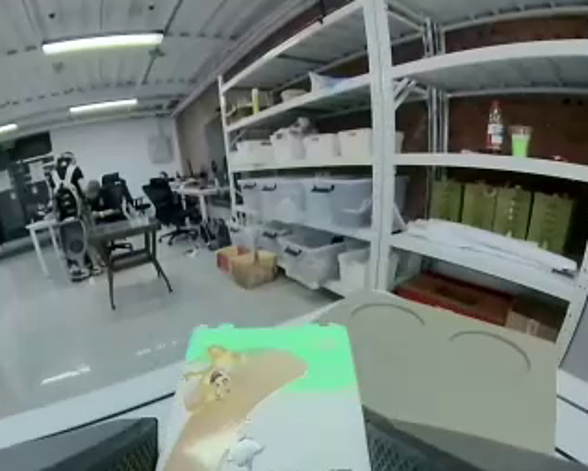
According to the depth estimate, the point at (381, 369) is 22 cm from the camera.
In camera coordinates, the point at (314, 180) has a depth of 179 cm.
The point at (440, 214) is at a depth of 152 cm.
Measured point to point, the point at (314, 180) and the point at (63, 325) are 229 cm apart.
